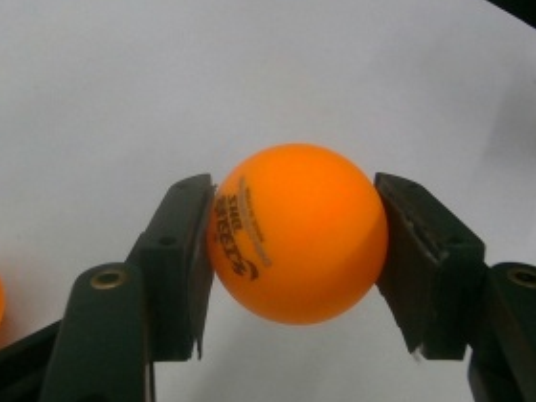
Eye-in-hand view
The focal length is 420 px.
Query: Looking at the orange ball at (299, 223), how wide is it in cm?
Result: 3.4 centimeters
